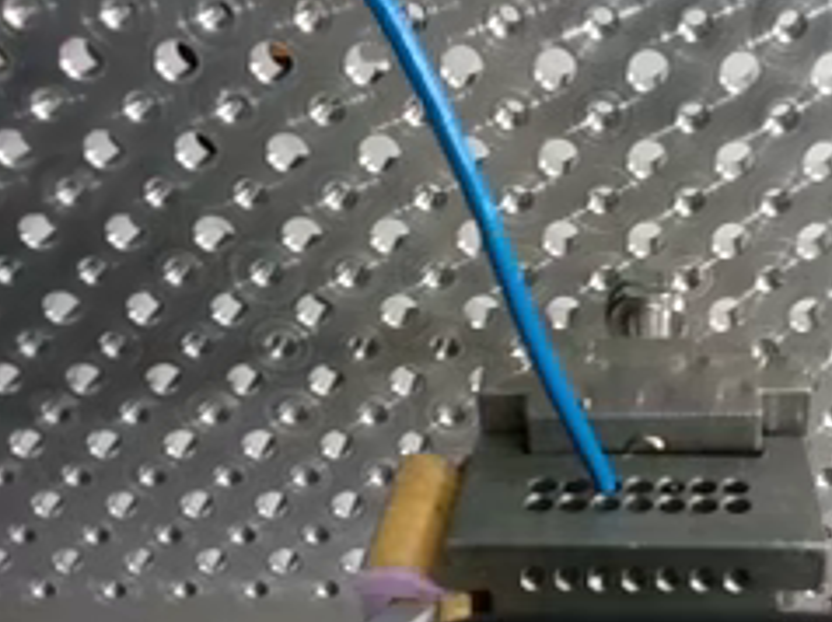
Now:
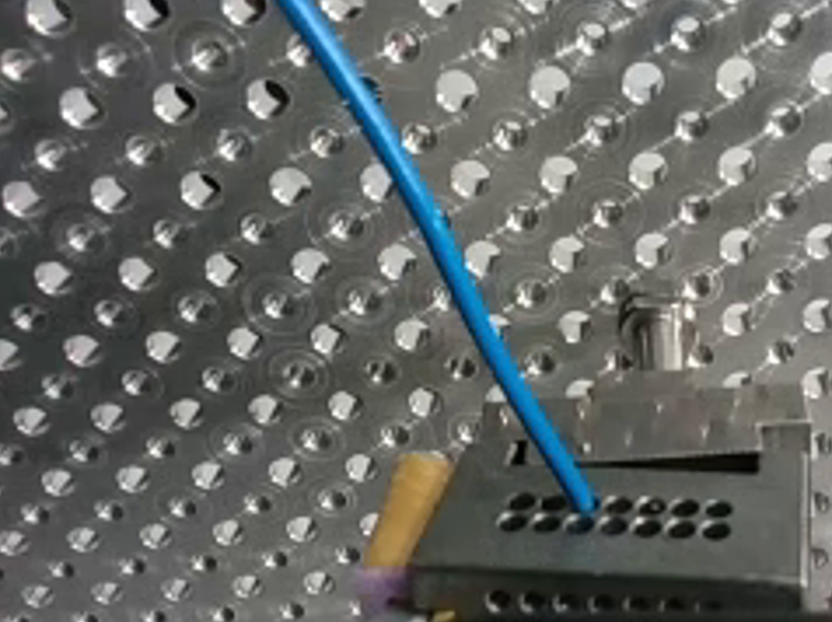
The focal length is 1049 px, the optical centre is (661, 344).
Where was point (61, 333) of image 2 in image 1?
[41, 288]
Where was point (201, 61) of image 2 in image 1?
[206, 19]
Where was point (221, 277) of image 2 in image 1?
[210, 241]
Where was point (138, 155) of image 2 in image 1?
[134, 111]
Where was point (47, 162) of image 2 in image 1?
[41, 112]
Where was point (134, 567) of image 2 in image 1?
[98, 536]
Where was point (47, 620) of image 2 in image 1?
[2, 587]
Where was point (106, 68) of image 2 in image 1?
[110, 20]
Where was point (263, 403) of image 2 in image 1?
[243, 373]
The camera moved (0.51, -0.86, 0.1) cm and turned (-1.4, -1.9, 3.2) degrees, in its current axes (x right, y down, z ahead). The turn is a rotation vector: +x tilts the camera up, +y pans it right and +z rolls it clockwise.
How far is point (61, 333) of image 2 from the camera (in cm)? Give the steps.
Same point in image 1: (41, 288)
Lens distortion: small
With the camera's turn undone = (41, 288) rotated by (1.4, 1.9, -3.2) degrees = (84, 297)
Shift in y = 297 - 333 = -36 px
Pixels from centre = 297 - 344 = -47 px
Depth = (focal length * move down - pixels from centre * move ahead) / shift = (1049 * (-0.86) - (-47) * 0.1) / (-36) = (-902.14 - (-4.7)) / (-36) = -897.44 / (-36) = 24.9 cm
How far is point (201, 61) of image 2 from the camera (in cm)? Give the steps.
Same point in image 1: (206, 19)
Lens distortion: small
With the camera's turn undone = (206, 19) rotated by (1.4, 1.9, -3.2) degrees = (226, 20)
Shift in y = 20 - 61 = -41 px
Pixels from centre = 20 - 344 = -324 px
Depth = (focal length * move down - pixels from centre * move ahead) / shift = (1049 * (-0.86) - (-324) * 0.1) / (-41) = (-902.14 - (-32.4)) / (-41) = -869.74 / (-41) = 21.2 cm
